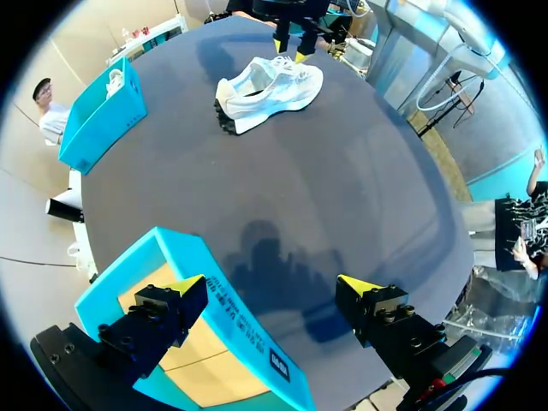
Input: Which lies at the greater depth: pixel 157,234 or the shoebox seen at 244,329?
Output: the shoebox seen at 244,329
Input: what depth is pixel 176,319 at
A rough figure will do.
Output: 0.06 meters
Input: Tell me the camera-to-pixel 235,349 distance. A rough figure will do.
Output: 0.16 meters
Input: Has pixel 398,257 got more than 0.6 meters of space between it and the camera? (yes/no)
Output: no
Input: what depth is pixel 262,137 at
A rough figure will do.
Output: 0.36 meters
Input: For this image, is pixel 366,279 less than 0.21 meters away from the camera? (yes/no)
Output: no
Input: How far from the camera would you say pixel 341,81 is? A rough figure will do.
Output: 0.42 meters
